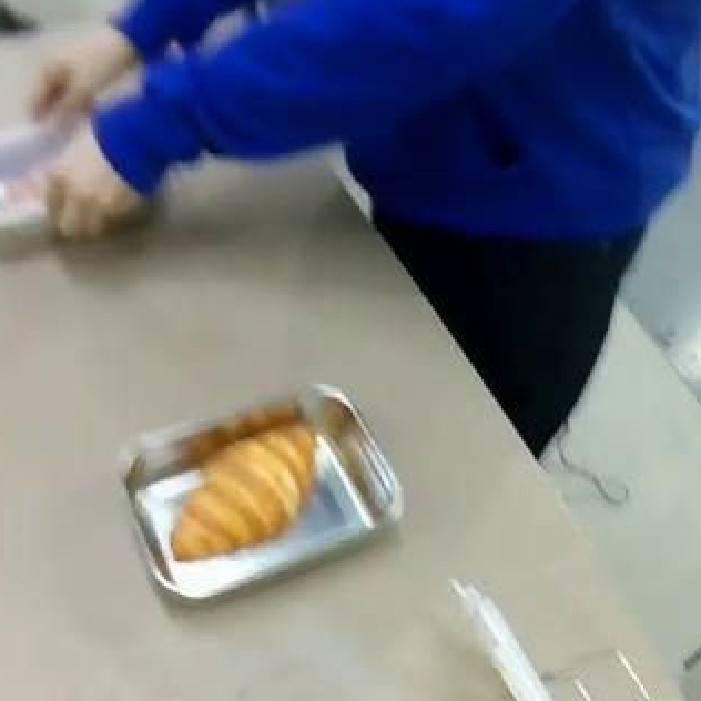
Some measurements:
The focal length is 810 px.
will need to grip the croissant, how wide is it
Approximately 7.3 cm
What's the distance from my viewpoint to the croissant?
Approximately 57.4 cm
